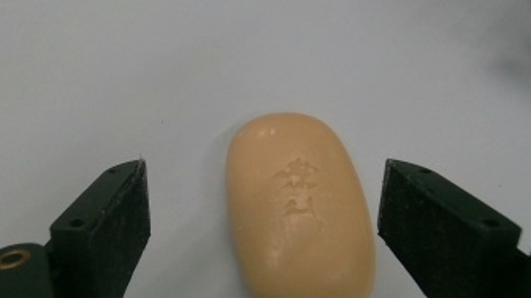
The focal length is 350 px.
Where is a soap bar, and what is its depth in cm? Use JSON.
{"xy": [301, 232], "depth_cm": 12.9}
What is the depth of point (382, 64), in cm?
20.1
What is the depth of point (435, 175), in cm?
8.7
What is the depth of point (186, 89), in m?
0.191
